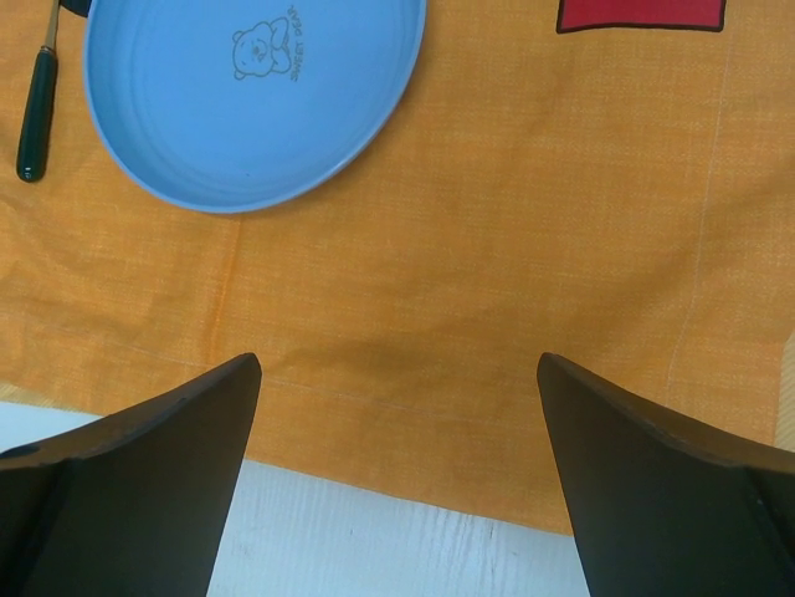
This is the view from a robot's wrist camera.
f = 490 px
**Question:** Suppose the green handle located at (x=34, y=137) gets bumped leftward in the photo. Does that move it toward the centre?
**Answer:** No.

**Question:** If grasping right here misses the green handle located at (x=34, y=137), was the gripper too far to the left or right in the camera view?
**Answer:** Right.

